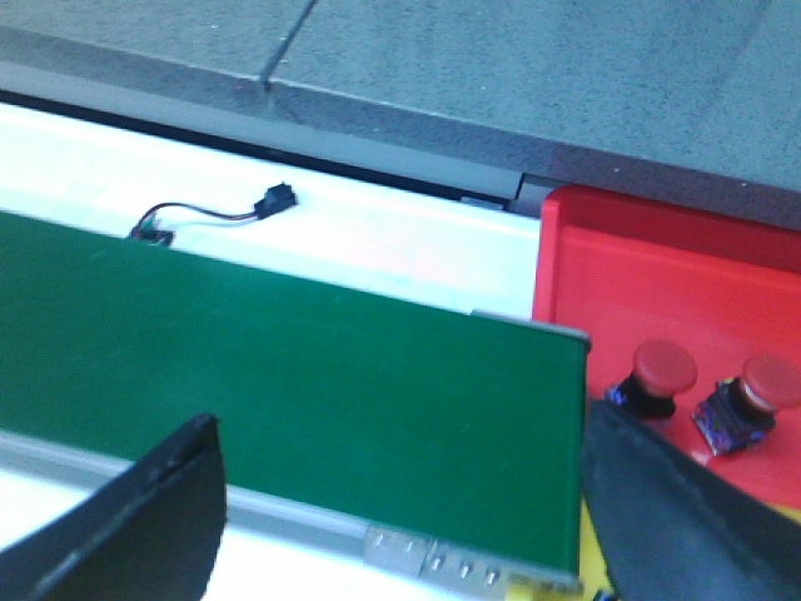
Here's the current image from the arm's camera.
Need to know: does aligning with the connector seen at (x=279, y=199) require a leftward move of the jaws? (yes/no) Yes
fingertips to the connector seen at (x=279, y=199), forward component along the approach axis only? Around 43.1cm
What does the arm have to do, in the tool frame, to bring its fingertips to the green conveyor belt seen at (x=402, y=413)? 0.1cm to the left, 12.4cm down and 21.1cm forward
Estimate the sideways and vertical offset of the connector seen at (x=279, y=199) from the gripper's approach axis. 10.8cm to the left and 4.7cm down
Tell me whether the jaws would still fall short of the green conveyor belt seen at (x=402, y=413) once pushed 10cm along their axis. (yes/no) Yes
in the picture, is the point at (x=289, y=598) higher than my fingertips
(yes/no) No
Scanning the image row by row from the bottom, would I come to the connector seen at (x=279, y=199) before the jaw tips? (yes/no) No
